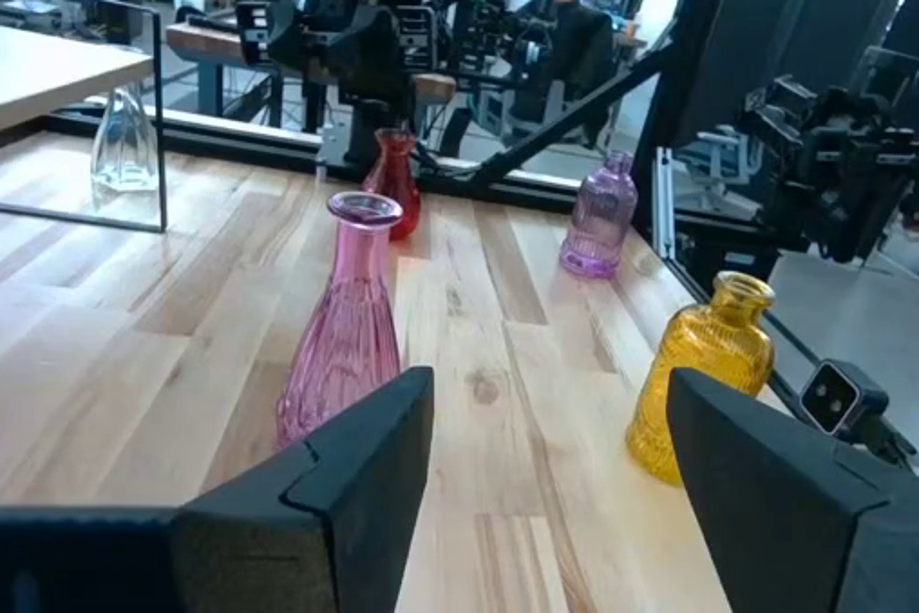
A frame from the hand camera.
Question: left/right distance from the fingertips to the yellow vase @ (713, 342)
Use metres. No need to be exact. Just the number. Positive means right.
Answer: 0.11

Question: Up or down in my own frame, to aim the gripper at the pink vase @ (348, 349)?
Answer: down

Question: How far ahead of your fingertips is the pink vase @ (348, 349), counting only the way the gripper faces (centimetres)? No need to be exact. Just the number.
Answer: 16

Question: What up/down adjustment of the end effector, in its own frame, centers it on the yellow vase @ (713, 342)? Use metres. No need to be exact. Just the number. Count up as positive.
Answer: -0.08

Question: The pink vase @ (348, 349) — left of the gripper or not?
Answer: Yes.

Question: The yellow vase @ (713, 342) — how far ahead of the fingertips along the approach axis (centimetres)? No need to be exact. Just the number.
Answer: 20

